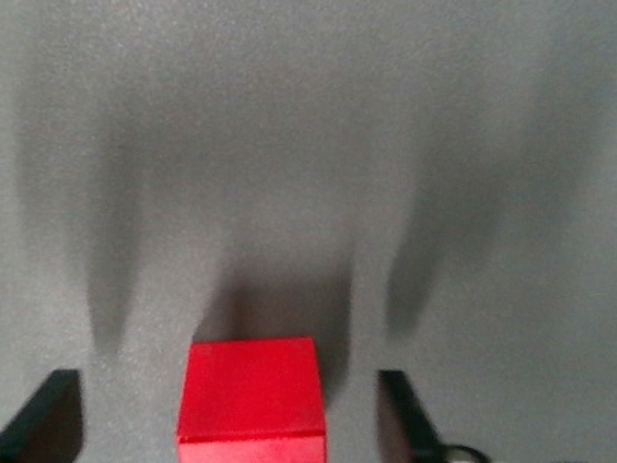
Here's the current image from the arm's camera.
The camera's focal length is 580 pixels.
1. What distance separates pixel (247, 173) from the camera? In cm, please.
14.9 centimeters from the camera.
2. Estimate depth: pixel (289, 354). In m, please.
It's roughly 0.161 meters from the lens.
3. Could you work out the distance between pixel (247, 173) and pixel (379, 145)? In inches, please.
They're about 1.4 inches apart.
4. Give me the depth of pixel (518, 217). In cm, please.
That's 16.2 centimeters.
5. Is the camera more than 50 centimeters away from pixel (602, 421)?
no
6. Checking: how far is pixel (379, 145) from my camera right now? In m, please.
Looks like 0.150 meters.
